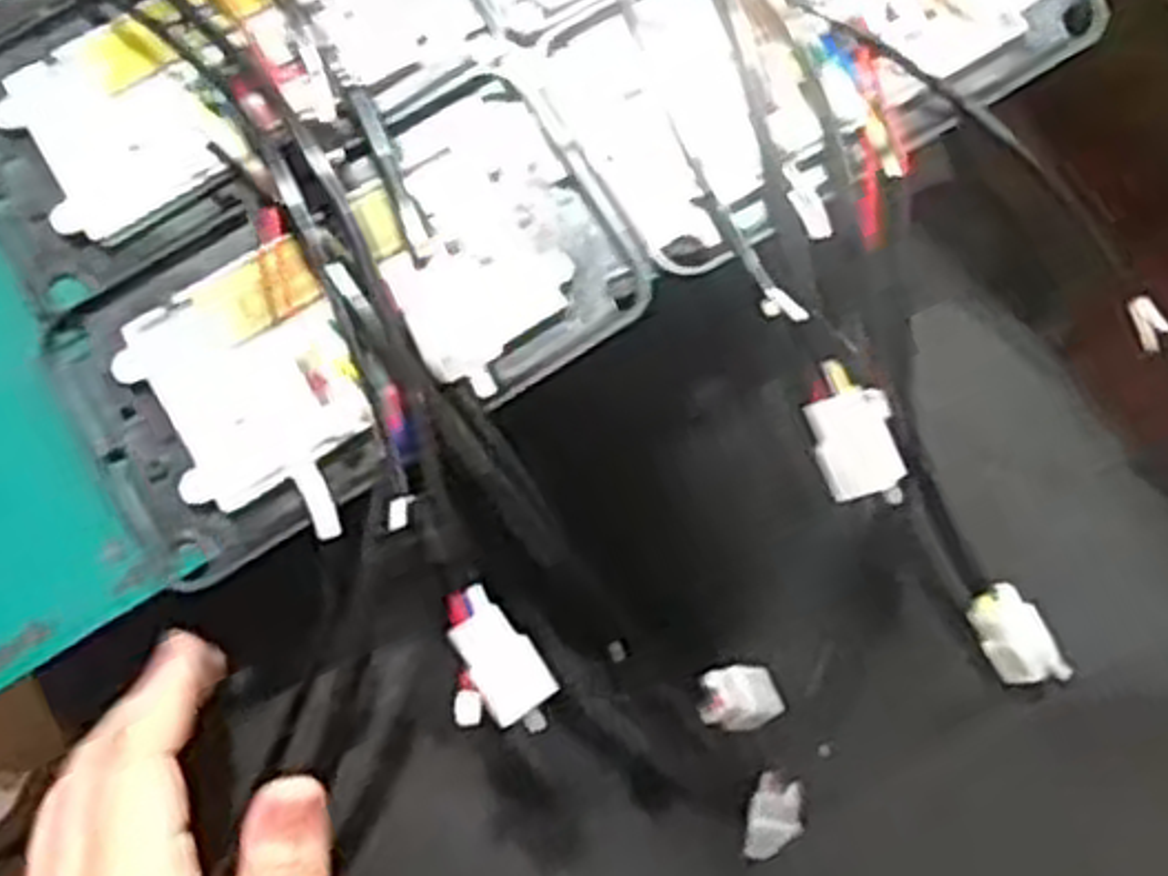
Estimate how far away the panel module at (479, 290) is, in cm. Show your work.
Opposite edges: (111, 494), (595, 194)
Physical size ≈ 15.8 cm
Size in the image = √((595 - 111)² + (494 - 194)²) = 569 px
Focal length ≈ 1390 px
Depth = focal length · physical size / size in the image = 1390 · 15.8 / 569 = 38.6 cm
